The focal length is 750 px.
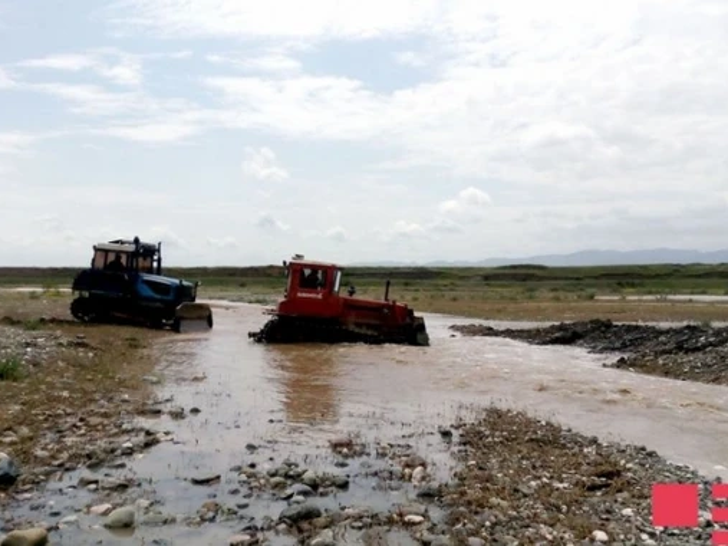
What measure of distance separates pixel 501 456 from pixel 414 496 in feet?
7.15

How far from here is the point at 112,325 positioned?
27894 mm

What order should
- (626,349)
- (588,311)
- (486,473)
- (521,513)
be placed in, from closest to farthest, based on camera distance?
(521,513) → (486,473) → (626,349) → (588,311)

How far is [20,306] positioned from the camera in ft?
123

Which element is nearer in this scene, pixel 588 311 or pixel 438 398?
pixel 438 398

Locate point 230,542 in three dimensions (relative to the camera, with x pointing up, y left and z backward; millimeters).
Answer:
(-2529, 1253, -7101)

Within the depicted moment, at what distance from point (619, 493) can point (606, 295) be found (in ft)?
214

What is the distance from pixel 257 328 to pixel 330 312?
8740 millimetres

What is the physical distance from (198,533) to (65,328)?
20.5 metres

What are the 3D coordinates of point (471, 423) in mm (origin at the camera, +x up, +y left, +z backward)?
(-2558, -1836, -12801)

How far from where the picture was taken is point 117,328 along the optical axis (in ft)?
89.1

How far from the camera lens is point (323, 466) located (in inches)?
385

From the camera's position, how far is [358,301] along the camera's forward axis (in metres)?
26.7

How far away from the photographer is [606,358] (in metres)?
24.9

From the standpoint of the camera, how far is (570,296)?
6621cm

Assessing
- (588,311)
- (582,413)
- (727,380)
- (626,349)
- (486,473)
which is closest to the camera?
(486,473)

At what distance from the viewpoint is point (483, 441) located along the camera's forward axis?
1113 cm

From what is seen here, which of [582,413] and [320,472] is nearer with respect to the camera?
[320,472]

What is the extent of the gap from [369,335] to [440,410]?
12.2m

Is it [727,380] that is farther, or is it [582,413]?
[727,380]

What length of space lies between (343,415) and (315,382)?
449 cm

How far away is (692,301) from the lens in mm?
56015

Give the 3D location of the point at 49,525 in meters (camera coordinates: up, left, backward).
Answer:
(-2.43, 3.04, -7.34)
